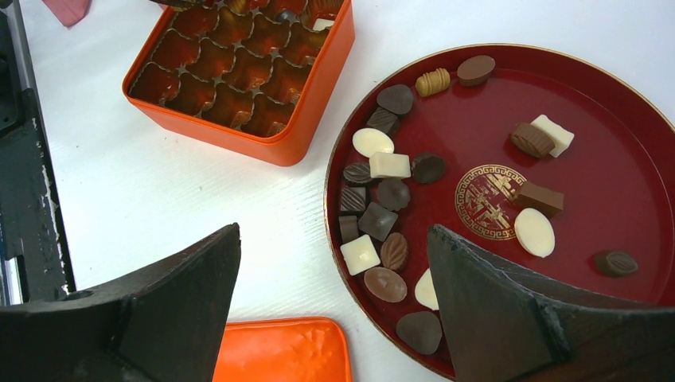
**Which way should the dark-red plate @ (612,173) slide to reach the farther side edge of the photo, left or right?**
Left.

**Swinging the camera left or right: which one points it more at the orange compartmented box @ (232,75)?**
Left.

